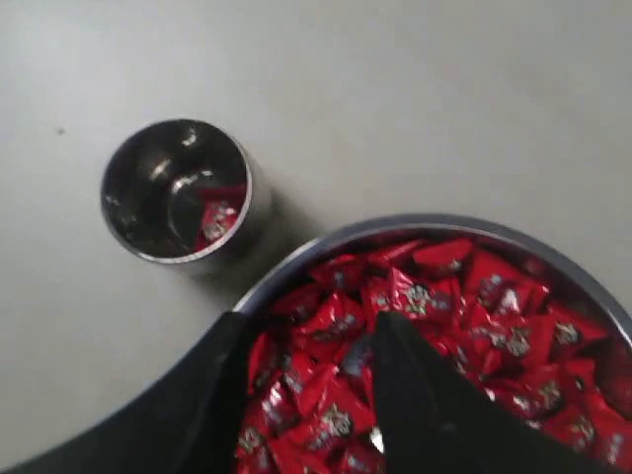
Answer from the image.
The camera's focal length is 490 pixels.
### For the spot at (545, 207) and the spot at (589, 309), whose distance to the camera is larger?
the spot at (545, 207)

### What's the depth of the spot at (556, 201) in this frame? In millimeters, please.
282 mm

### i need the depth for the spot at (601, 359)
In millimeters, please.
247 mm

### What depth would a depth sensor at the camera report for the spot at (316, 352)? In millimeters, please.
259 mm

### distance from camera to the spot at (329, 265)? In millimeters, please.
246 mm

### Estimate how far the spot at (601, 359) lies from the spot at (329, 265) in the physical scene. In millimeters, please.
145 mm

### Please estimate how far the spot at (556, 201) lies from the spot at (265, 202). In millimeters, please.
168 mm

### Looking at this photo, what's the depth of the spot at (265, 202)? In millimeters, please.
244 mm

